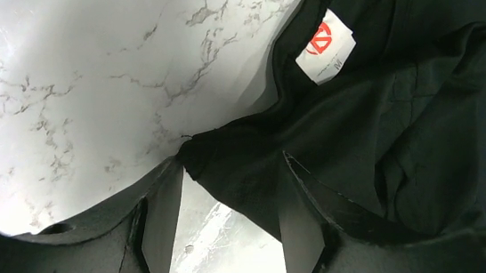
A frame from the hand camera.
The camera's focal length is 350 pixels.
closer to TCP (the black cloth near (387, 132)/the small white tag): The small white tag
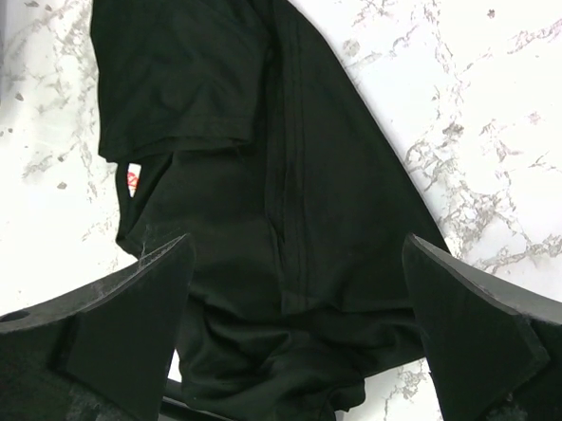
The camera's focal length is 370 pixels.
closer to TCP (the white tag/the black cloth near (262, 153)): The black cloth
